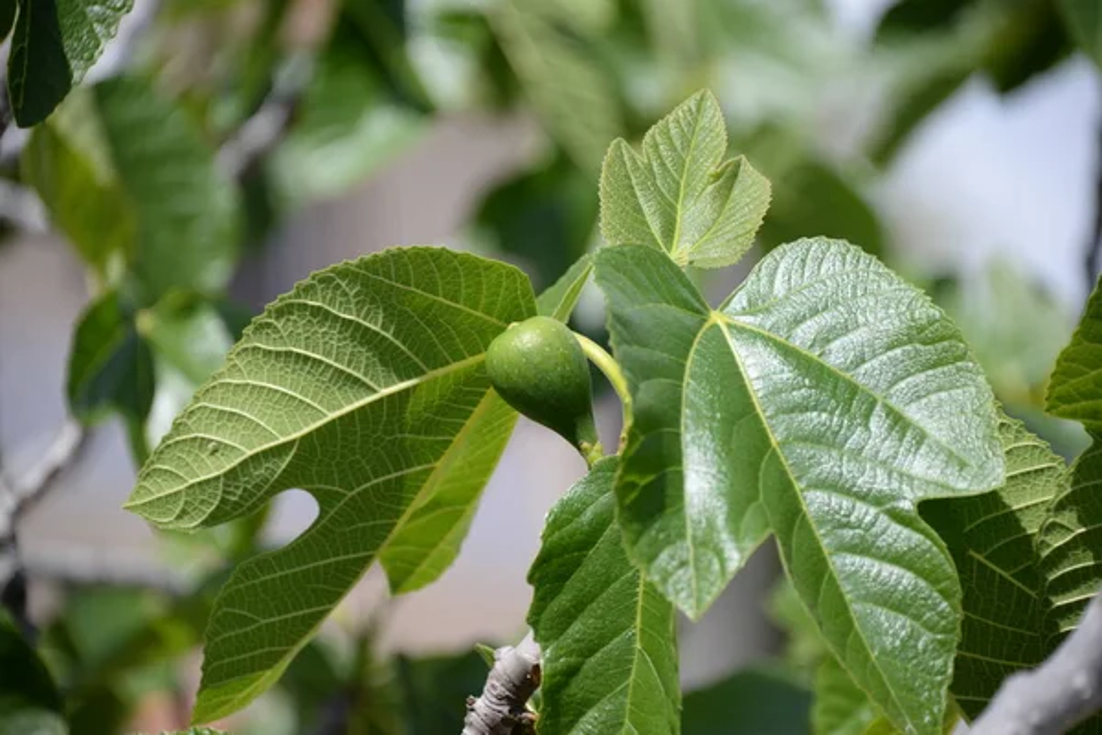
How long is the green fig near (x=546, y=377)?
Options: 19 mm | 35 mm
35 mm
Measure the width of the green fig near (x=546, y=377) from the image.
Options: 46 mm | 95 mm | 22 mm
22 mm
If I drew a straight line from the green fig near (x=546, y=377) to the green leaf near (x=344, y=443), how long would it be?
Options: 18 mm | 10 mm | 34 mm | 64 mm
64 mm
